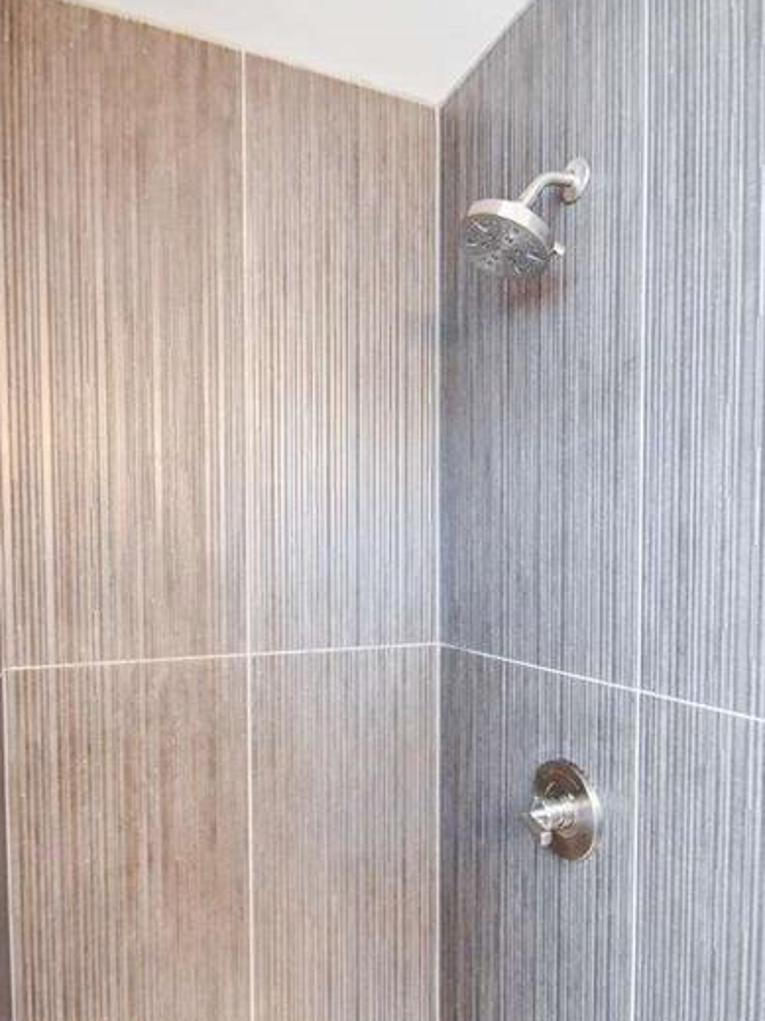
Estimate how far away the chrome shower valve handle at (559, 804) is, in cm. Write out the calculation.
Edge pixels: (563, 758), (563, 861)
True size ≈ 13.6 cm
Apparent size = 861 - 758 = 103 px
Focal length ≈ 690 px
Depth = focal length * true size / apparent size = 690 * 13.6 / 103 = 91.1 cm
